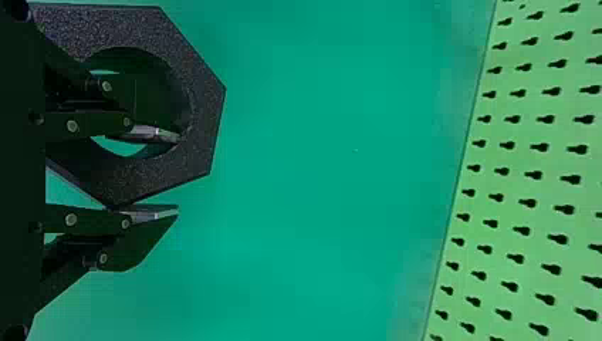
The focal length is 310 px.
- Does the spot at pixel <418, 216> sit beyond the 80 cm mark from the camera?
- Nope.
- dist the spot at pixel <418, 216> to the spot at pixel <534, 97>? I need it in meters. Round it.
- 0.30 m
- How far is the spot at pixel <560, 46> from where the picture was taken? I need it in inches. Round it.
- Approximately 21 in.
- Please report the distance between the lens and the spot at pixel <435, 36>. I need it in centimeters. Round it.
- Estimated at 52 cm.
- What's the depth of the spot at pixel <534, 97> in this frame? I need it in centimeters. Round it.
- Depth: 55 cm.
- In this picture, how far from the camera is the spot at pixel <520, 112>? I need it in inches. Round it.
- 22 in, roughly.
